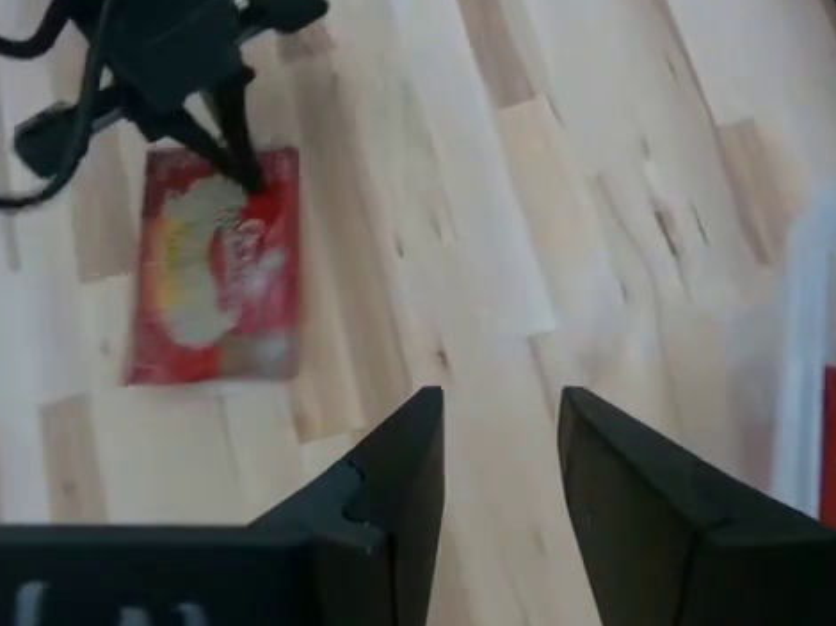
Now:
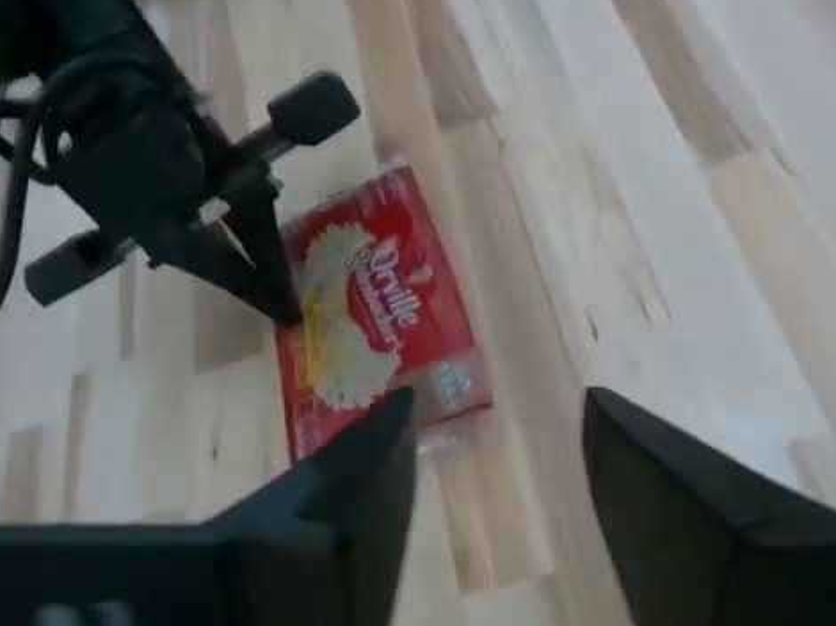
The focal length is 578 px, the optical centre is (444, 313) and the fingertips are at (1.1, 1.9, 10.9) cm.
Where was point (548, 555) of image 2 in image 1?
[360, 415]
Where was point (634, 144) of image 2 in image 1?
[443, 88]
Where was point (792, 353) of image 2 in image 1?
[539, 269]
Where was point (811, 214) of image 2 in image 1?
[568, 157]
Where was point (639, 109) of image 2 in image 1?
[451, 54]
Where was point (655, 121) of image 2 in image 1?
[462, 67]
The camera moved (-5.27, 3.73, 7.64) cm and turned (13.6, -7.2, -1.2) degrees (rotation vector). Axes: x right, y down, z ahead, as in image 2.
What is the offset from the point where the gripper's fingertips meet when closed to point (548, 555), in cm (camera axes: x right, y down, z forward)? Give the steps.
Match in image 1: (360, 415)
Lens distortion: small
Without the rotation = (360, 415) rotated by (-13.6, 7.2, 1.2) degrees = (426, 563)
Shift in x = 426 - 548 = -122 px
Pixels from centre = 426 - 444 = -18 px
Depth = (focal length * move right - pixels from centre * move ahead) / shift = (578 * (-5.27) - (-18) * 7.64) / (-122) = (-3046.06 - (-137.52)) / (-122) = -2908.54 / (-122) = 23.8 cm
Right of the camera = (x - centre x) * depth / focal length = (548 - 444) * 23.8 / 578 = 4.3 cm
Down from the camera = (y - centre y) * depth / focal length = (555 - 313) * 23.8 / 578 = 10.0 cm
Offset = (right, down, depth) - fingertips = (4.3, 10.0, 23.8) - (1.1, 1.9, 10.9) = (3.2, 8.1, 12.9) cm
Is that point where the fingertips would close? no
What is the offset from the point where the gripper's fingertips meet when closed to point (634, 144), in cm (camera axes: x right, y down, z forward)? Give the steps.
Match in image 1: (443, 88)
Lens distortion: small
Without the rotation = (443, 88) rotated by (-13.6, 7.2, 1.2) degrees = (517, 235)
Shift in x = 517 - 634 = -117 px
Pixels from centre = 517 - 444 = 73 px
Depth = (focal length * move right - pixels from centre * move ahead) / shift = (578 * (-5.27) - 73 * 7.64) / (-117) = (-3046.06 - 557.72) / (-117) = -3603.78 / (-117) = 30.8 cm
Right of the camera = (x - centre x) * depth / focal length = (634 - 444) * 30.8 / 578 = 10.1 cm
Down from the camera = (y - centre y) * depth / focal length = (144 - 313) * 30.8 / 578 = -9.0 cm
Offset = (right, down, depth) - fingertips = (10.1, -9.0, 30.8) - (1.1, 1.9, 10.9) = (9.0, -10.9, 19.9) cm
Is that point where the fingertips would close? no
